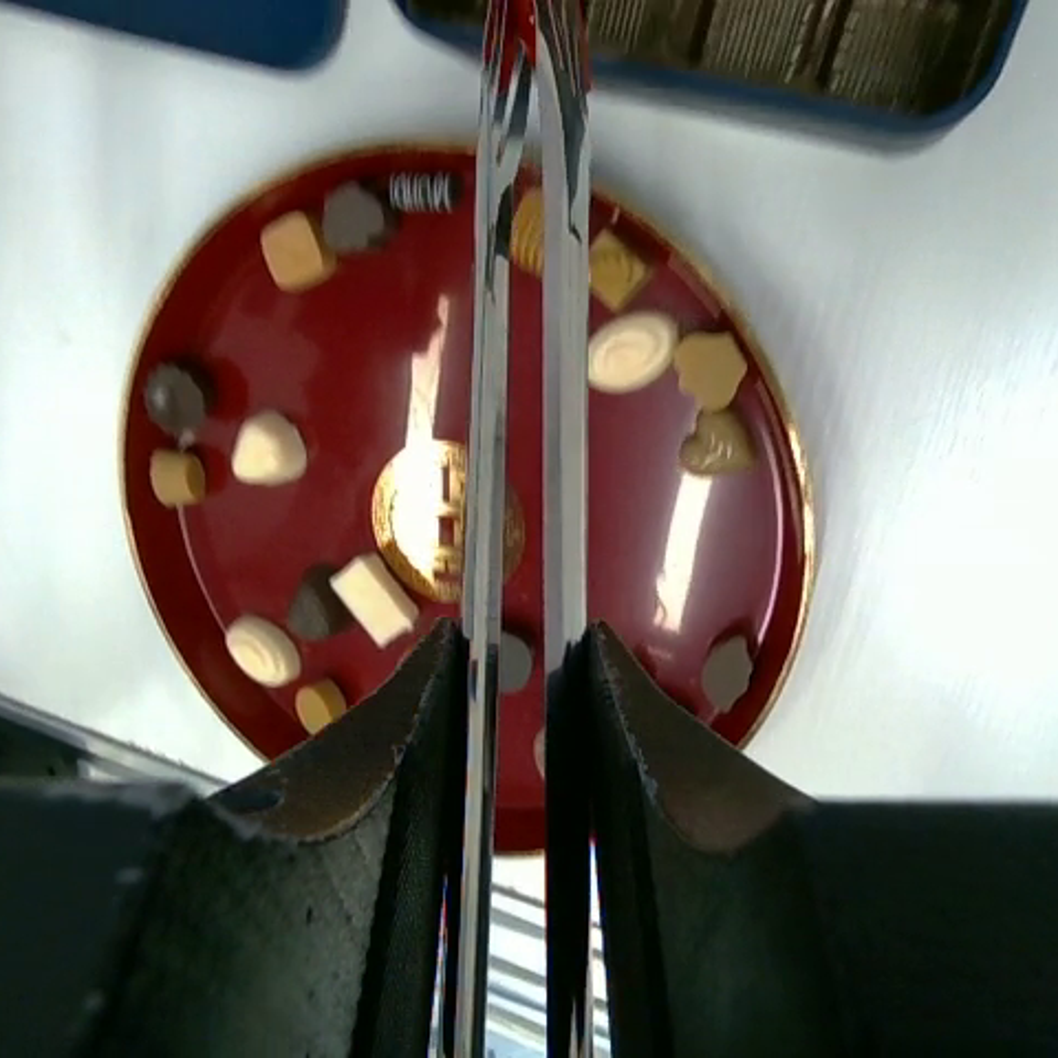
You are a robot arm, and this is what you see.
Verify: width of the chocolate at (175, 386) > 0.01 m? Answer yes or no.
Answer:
yes
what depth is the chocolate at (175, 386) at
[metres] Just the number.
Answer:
0.370
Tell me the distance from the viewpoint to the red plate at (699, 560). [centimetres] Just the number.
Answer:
34.2
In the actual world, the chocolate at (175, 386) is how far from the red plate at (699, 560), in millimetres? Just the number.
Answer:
234
